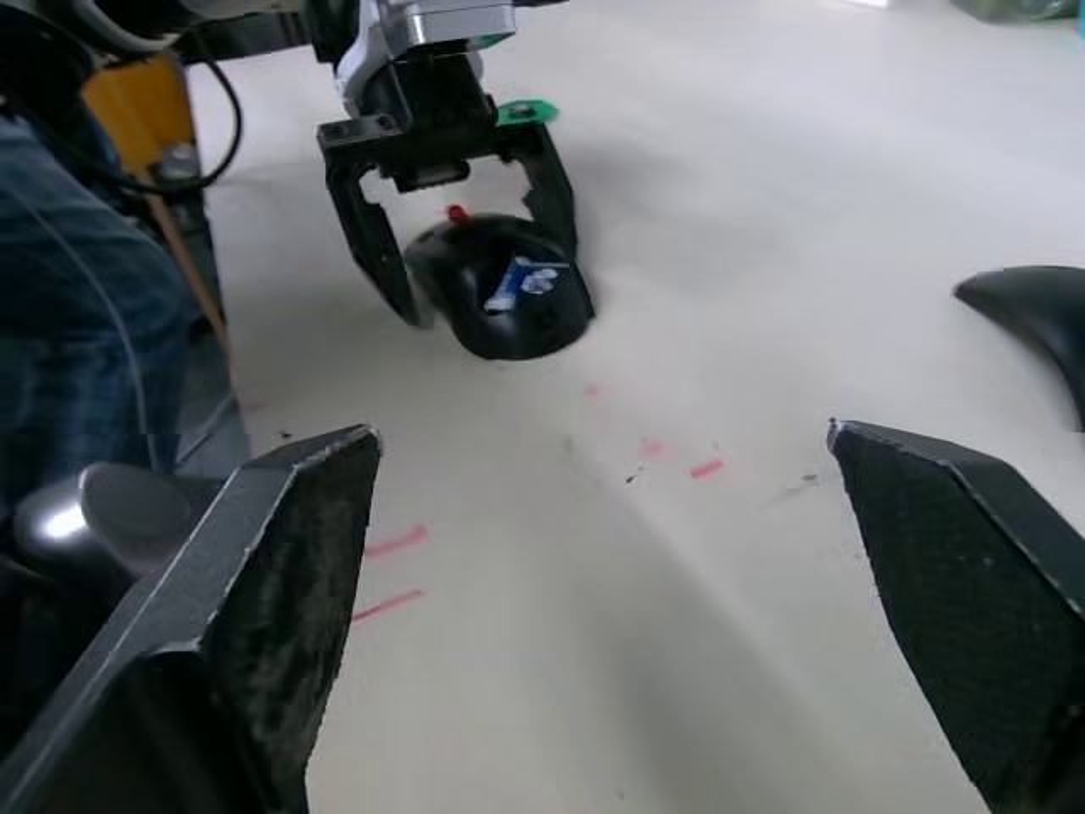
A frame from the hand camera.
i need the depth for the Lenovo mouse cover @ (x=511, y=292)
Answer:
261 mm
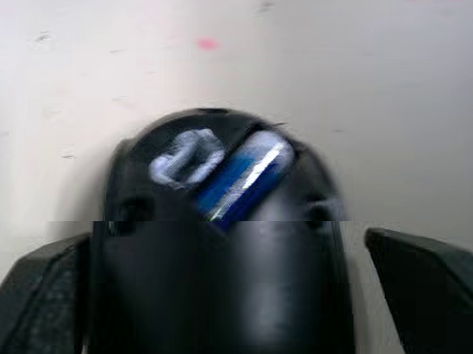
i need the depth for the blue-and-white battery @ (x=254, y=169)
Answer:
91 mm
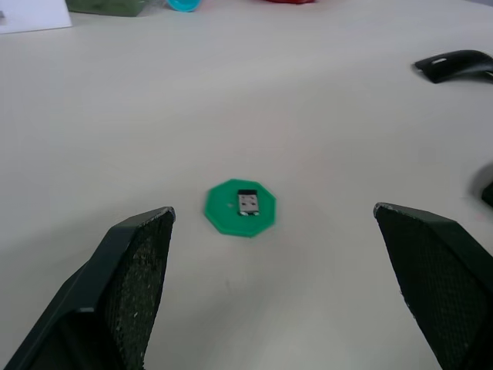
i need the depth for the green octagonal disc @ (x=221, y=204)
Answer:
203 mm
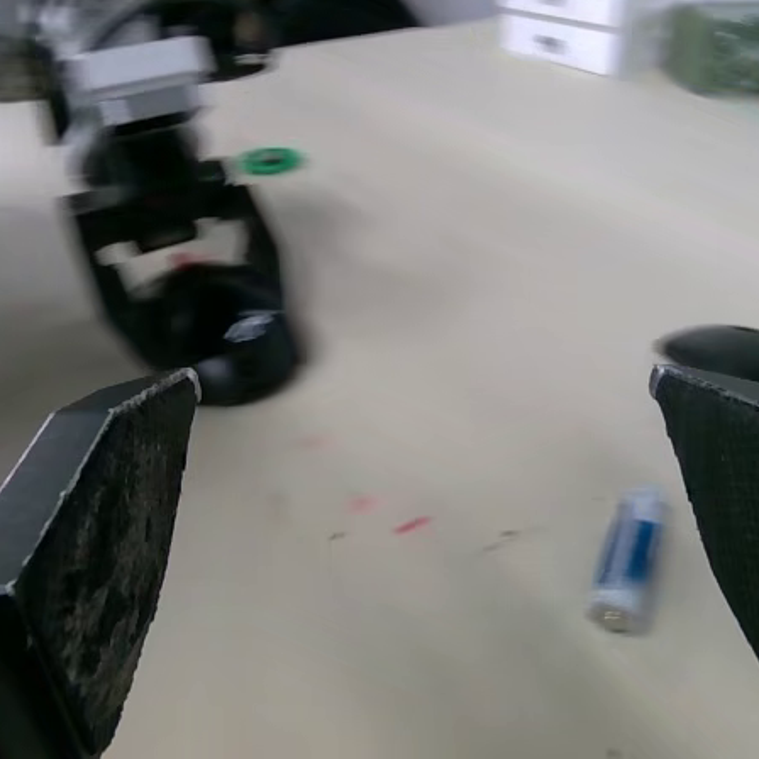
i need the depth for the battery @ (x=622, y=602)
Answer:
186 mm
